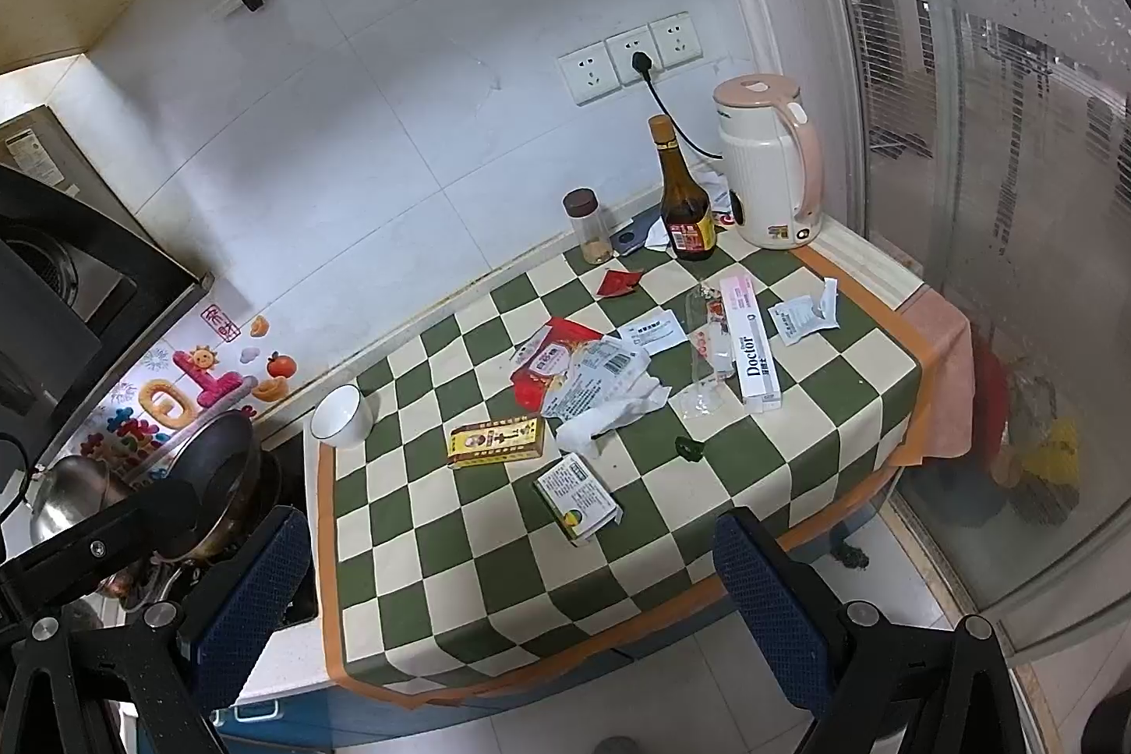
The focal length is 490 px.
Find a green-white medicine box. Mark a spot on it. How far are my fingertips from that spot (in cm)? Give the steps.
Where the fingertips would meet: pixel (514, 508), depth: about 12.9 cm
Green-white medicine box: pixel (577, 496), depth: about 54.0 cm
Ahead = object depth - fingertip depth = 54.0 - 12.9 = 41.1 cm
Right of the fingertips: about 7.5 cm
Down from the fingertips: about 10.2 cm
Distance = sqrt(ahead^2 + right^2 + down^2) = sqrt(41.1^2 + 7.5^2 + 10.2^2) = 43.0 cm
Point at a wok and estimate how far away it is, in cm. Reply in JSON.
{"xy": [220, 474], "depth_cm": 83.7}
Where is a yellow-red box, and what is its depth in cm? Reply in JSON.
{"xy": [496, 440], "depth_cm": 65.9}
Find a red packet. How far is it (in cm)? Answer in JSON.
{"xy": [551, 348], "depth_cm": 72.5}
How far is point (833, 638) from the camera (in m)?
0.06
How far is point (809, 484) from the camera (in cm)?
46.4
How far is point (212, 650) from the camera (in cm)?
6.6
